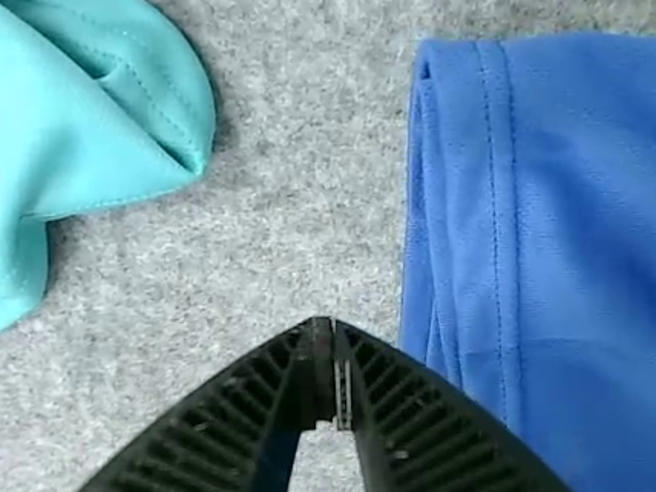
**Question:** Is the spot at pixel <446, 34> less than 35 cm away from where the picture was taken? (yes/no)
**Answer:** Yes

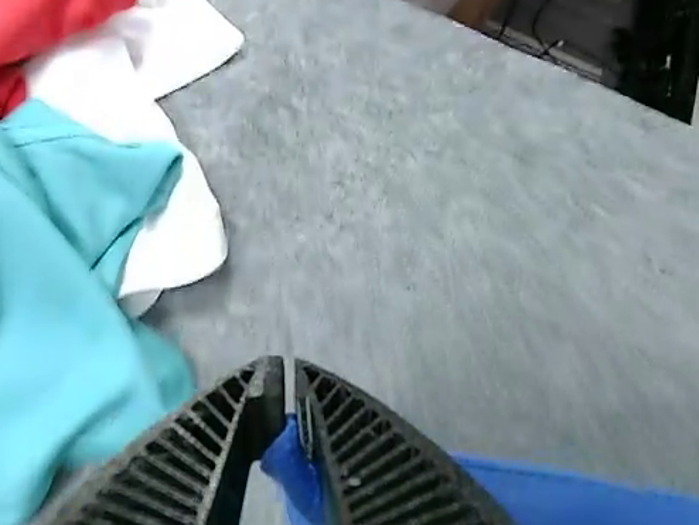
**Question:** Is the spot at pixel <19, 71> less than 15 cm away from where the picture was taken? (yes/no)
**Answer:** No

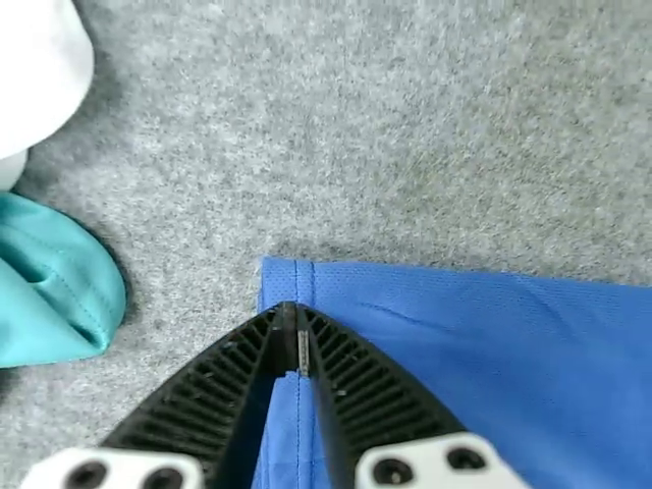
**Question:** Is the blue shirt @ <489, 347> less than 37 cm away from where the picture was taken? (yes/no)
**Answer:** Yes

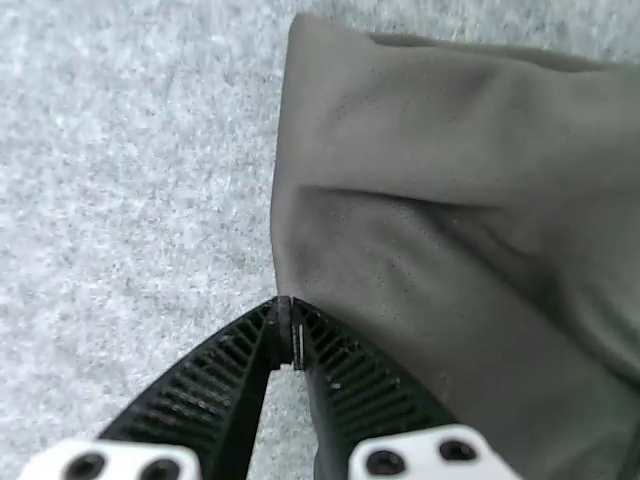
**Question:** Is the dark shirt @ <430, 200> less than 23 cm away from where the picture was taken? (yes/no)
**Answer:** Yes

